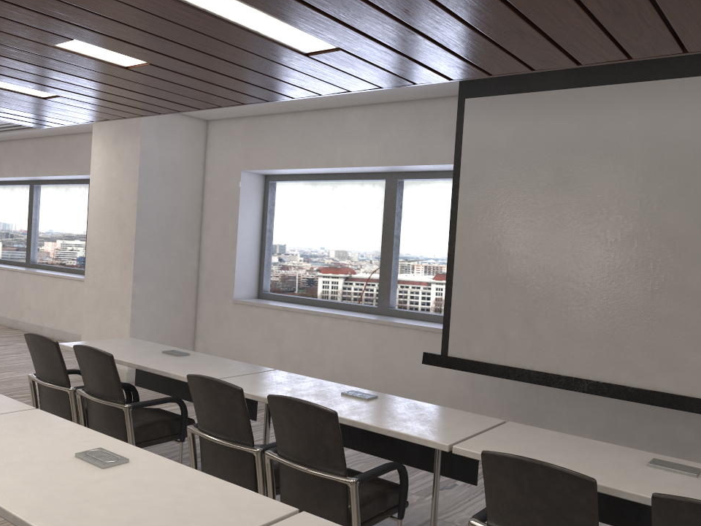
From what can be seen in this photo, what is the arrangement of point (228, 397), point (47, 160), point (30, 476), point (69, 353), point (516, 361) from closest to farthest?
1. point (30, 476)
2. point (228, 397)
3. point (516, 361)
4. point (69, 353)
5. point (47, 160)

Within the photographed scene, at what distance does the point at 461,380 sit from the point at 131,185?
157 inches

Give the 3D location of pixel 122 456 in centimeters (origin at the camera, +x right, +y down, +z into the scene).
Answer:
(-78, 67, 223)

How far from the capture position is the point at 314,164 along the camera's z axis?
6513mm

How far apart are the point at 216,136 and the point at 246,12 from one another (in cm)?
494

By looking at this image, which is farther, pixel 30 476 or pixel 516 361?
pixel 516 361

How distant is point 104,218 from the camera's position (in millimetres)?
7166

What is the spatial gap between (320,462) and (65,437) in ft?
3.22

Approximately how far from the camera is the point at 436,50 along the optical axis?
2.89 m

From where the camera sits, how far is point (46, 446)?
2333mm

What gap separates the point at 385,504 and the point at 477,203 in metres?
2.51

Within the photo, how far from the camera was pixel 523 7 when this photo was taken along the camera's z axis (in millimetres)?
2329

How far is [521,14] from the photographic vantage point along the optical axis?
2425 mm

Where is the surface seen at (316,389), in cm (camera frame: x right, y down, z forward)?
(-19, 69, 354)

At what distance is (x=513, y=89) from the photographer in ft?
15.0

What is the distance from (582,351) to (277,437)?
2.35m

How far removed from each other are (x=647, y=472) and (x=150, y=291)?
5.65 metres

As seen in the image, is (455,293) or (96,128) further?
(96,128)

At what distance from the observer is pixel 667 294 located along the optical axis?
156 inches

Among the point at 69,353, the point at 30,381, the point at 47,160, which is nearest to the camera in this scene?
the point at 30,381

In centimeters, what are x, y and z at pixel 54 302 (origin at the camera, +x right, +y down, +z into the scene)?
(-429, 58, 942)

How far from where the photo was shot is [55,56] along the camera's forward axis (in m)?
3.41

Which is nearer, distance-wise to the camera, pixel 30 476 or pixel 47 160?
pixel 30 476
